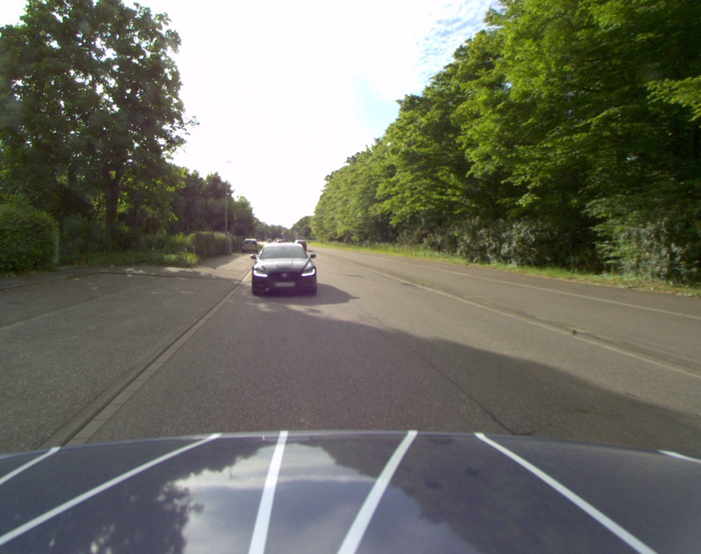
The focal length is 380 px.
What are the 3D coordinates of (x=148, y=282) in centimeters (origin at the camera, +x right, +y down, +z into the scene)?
(-734, 23, 1273)

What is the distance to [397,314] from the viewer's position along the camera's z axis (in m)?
10.1

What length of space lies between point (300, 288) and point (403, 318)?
2.70 m

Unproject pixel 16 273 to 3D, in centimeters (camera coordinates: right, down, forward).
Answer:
(-1108, -4, 1089)

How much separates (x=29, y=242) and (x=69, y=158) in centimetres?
632

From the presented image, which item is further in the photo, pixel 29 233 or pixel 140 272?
pixel 140 272

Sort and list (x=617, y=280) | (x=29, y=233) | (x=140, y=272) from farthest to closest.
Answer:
(x=617, y=280), (x=140, y=272), (x=29, y=233)

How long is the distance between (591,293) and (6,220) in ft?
59.9

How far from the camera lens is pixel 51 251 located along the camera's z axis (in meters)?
12.2

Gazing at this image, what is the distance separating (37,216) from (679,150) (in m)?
20.8

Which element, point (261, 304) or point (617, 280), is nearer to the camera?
point (261, 304)

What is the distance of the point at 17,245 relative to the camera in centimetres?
1039

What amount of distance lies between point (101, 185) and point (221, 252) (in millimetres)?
14764

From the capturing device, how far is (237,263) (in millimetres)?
23639

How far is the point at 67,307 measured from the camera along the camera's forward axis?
7791 mm

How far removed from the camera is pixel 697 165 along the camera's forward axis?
45.9 feet

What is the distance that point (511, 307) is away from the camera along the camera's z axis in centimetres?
1131

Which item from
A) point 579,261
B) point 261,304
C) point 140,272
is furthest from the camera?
point 579,261

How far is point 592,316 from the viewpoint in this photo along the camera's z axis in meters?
10.0

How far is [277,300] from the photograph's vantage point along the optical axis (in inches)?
414

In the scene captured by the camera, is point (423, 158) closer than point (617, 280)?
No

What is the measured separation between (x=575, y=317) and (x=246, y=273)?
13.2 metres

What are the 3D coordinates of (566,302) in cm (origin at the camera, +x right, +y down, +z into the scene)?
(574, 65, 1186)
